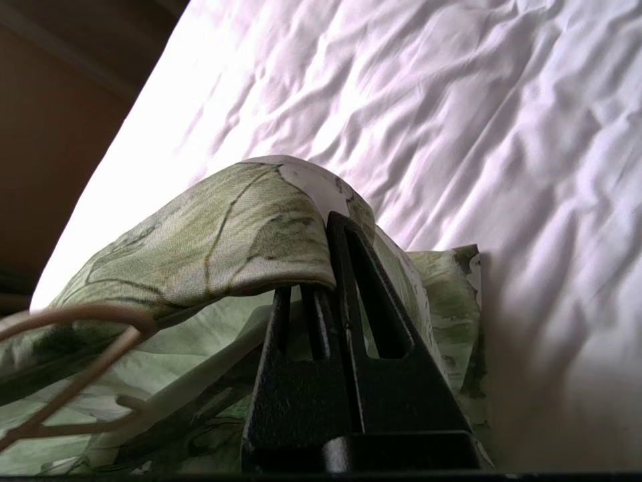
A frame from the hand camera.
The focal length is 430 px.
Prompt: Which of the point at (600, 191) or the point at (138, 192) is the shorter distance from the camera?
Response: the point at (600, 191)

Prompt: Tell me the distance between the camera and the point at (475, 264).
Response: 0.345 meters

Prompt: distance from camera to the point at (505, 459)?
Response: 0.299 meters

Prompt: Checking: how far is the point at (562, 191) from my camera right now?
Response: 0.333 meters

